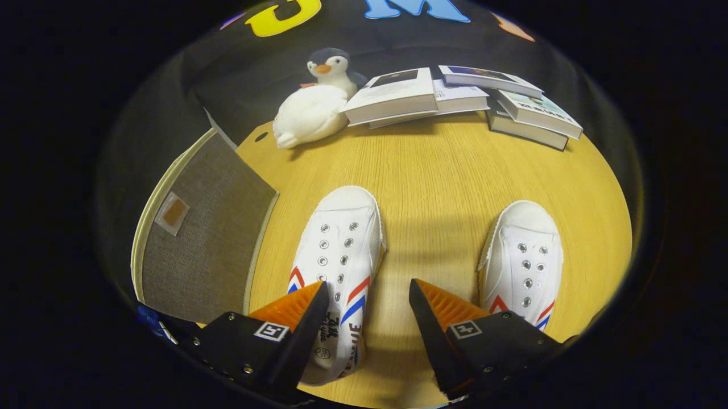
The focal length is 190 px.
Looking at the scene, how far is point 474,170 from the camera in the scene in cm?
22.1

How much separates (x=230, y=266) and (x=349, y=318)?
0.604 feet

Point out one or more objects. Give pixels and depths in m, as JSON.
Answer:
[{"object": "counter", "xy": [444, 170], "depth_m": 0.234}]

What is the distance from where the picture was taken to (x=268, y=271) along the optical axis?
8.86 inches

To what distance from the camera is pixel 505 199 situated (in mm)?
185

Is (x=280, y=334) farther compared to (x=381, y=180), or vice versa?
(x=381, y=180)

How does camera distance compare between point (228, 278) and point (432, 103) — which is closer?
point (228, 278)

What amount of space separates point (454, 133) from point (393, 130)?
0.369ft

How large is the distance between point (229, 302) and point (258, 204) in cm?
17.7

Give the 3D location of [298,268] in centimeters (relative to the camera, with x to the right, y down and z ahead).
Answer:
(-6.6, 6.1, 16.0)

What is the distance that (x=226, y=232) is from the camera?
0.624 ft

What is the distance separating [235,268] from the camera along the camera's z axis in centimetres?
19.8

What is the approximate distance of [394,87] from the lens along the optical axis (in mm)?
280

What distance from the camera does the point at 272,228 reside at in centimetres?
26.8

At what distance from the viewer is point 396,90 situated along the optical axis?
263 millimetres

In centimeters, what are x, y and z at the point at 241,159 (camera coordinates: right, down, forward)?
(-18.2, -8.5, 21.1)

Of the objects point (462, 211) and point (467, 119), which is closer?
point (462, 211)

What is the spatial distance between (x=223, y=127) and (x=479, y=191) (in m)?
1.134
